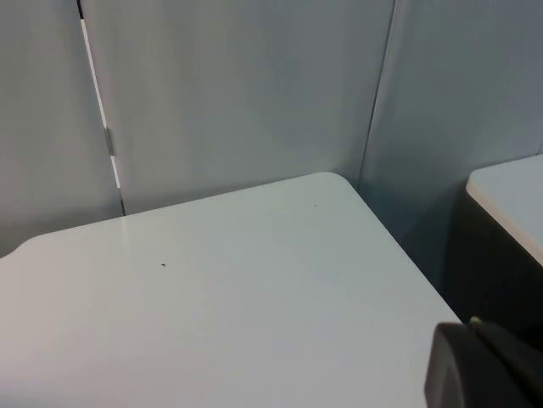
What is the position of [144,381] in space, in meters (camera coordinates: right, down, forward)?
(-0.139, 0.179, 0.576)

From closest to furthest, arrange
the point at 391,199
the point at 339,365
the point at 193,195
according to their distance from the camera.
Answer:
the point at 339,365 < the point at 193,195 < the point at 391,199

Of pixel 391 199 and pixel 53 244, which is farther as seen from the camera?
pixel 391 199

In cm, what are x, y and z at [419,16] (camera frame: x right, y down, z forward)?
(20.5, -27.9, 71.9)

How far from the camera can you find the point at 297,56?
27.67 inches

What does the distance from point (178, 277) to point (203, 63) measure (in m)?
0.281

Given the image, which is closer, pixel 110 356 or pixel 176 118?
pixel 110 356

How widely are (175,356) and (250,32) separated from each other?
407mm

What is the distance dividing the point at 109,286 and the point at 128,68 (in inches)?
10.90

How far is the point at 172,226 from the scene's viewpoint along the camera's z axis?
2.503 ft

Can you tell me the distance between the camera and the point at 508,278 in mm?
1075

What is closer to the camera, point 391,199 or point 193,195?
point 193,195

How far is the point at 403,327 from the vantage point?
63.7 cm

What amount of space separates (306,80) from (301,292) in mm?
299

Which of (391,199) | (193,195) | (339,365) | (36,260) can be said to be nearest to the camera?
(339,365)

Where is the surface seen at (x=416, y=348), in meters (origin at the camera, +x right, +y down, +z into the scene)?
(0.172, 0.154, 0.615)

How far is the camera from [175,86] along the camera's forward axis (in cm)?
67.5

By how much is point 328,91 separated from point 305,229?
20.5cm

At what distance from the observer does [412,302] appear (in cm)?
66.8

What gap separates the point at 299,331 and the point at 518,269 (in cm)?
60.7

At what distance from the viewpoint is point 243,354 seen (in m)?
0.604

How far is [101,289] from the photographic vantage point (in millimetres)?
671

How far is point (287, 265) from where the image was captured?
71.1cm
